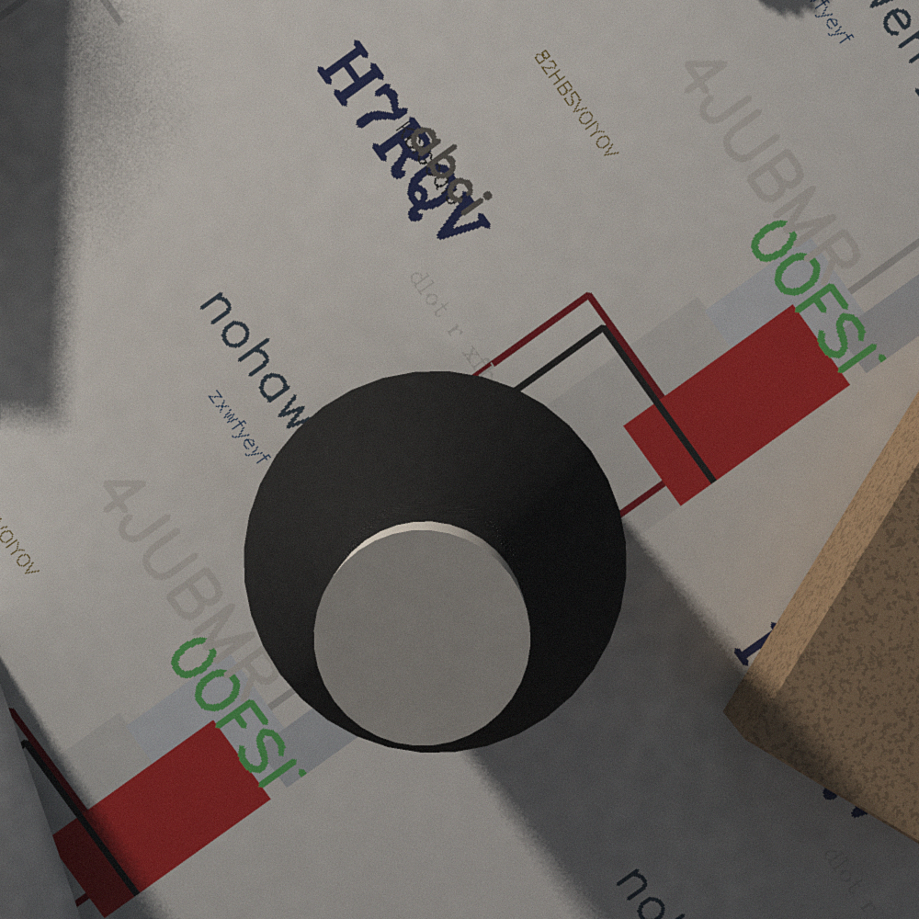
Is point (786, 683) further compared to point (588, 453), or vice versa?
point (786, 683)

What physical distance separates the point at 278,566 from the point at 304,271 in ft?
0.715

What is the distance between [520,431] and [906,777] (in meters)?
0.213

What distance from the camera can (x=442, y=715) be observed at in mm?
267

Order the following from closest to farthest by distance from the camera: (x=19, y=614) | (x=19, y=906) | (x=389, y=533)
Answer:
(x=389, y=533) < (x=19, y=906) < (x=19, y=614)

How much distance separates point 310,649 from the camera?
1.165 ft

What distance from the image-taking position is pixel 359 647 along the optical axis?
26.6cm

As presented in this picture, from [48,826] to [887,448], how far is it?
27.1 centimetres

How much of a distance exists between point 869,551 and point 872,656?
0.028 meters

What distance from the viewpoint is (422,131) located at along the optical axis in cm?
56.3

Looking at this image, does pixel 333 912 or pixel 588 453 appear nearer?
pixel 588 453

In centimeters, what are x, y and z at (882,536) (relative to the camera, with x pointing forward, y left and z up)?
(52.0, -11.4, -2.1)

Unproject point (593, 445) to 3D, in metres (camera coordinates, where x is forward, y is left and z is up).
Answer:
(0.566, -0.039, 0.004)

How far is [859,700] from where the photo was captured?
0.522 meters

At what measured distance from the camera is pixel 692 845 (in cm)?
57.1

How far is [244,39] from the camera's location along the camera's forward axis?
56.2cm

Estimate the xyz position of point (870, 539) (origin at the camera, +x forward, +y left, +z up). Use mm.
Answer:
(520, -111, -22)

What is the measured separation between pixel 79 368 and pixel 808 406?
0.215m

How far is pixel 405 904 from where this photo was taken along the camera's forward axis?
1.875ft

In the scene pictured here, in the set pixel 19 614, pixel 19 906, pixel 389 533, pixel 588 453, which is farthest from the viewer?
pixel 19 614

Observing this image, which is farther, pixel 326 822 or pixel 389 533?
pixel 326 822

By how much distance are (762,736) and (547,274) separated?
0.484ft

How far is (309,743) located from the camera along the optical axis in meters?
0.570
